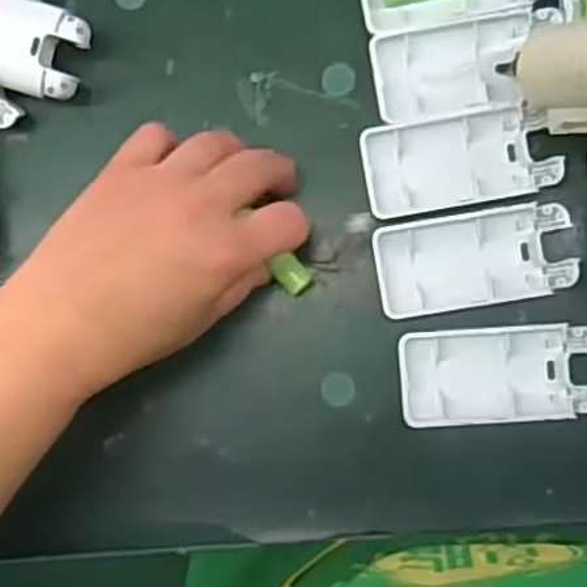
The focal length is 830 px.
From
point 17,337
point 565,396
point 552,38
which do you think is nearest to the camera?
point 17,337

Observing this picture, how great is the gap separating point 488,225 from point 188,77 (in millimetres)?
173

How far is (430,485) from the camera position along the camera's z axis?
1.381ft

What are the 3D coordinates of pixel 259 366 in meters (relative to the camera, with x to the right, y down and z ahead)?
(-0.017, 0.037, 0.424)

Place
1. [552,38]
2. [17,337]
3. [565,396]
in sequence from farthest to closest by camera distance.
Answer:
[565,396]
[552,38]
[17,337]

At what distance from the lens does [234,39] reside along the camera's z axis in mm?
434

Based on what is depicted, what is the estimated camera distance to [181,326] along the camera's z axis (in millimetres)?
349

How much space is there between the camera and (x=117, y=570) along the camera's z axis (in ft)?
4.440

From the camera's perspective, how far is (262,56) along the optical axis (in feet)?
1.419

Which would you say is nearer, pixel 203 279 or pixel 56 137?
pixel 203 279

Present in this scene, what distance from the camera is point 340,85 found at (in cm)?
42.8

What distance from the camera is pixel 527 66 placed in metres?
0.382

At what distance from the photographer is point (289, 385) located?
0.424 metres

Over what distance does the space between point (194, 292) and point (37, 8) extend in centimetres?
17.1

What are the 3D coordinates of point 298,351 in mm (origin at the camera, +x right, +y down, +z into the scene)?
(3, 29, 425)

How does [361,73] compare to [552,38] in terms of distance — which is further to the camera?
[361,73]

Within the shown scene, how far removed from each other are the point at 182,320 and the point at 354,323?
0.109m

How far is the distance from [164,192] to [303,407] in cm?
13.6

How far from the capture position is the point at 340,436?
421 millimetres

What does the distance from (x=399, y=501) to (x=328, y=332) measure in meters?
0.092

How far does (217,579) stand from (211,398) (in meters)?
0.229

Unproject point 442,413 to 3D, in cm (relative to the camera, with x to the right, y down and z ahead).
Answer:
(7.3, 5.9, 41.0)
